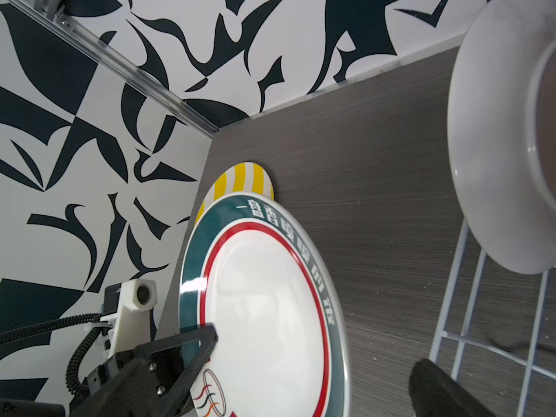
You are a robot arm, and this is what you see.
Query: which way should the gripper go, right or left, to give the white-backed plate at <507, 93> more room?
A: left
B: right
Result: A
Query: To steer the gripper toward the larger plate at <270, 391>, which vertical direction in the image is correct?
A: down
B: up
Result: A
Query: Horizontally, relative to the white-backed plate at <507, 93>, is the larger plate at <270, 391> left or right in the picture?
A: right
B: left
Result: B
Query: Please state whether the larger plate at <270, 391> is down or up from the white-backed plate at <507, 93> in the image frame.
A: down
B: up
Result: A
